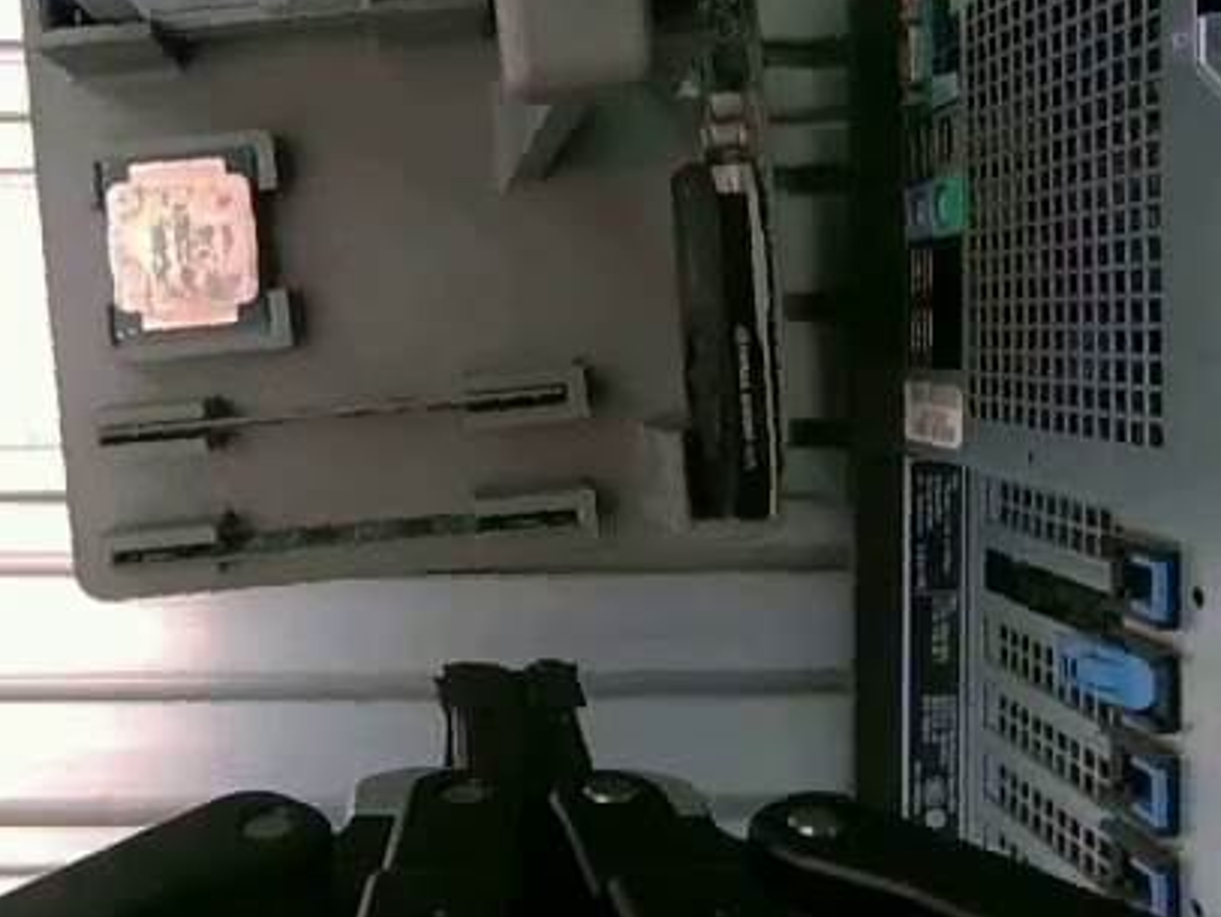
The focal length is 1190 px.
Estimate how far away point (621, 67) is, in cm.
22.7
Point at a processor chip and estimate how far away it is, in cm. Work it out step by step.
Position in the image: (181, 214)
Edges: (178, 162), (189, 327)
Apparent size = √((189 - 178)² + (327 - 162)²) = 165 px
True size ≈ 4.9 cm
Depth = focal length × true size / apparent size = 1190 × 4.9 / 165 = 35.3 cm
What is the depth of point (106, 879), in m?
0.090
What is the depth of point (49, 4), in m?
0.324
